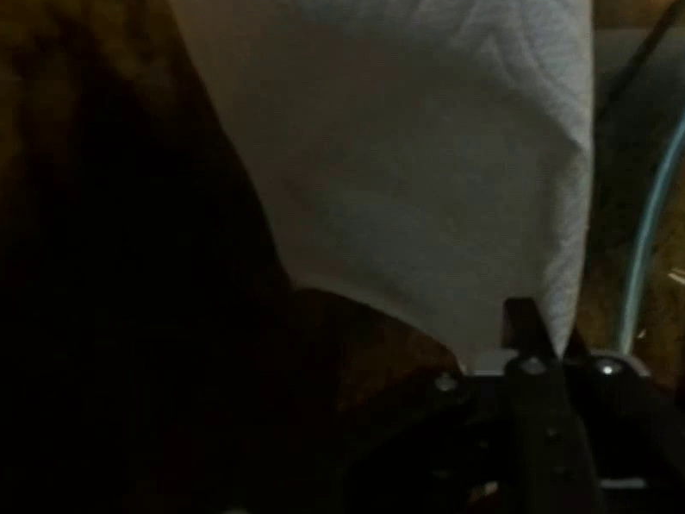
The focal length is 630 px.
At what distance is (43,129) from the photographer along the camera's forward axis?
0.758 ft

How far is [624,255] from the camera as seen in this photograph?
1.209 ft

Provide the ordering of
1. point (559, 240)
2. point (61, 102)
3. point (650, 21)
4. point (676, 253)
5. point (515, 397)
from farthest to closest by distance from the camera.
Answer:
point (676, 253)
point (650, 21)
point (61, 102)
point (559, 240)
point (515, 397)

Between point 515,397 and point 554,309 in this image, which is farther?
point 554,309

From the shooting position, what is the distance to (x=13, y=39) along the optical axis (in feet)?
0.72

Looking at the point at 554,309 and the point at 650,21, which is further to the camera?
the point at 650,21

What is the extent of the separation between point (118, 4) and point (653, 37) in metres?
0.27

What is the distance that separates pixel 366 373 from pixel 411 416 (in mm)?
214

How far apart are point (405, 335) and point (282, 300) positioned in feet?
0.23

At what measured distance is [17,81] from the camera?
22.4 cm

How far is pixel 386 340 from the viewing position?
1.038 ft

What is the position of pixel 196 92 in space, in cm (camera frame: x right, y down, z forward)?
(-5.4, -6.2, 24.7)

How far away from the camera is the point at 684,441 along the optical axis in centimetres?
8.8

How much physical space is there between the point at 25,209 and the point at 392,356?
173 mm

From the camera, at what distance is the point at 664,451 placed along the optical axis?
8.7 cm

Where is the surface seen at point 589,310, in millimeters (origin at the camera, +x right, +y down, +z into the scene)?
(150, 33, 370)

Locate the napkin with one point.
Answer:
(420, 163)

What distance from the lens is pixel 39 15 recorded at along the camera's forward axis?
0.727ft
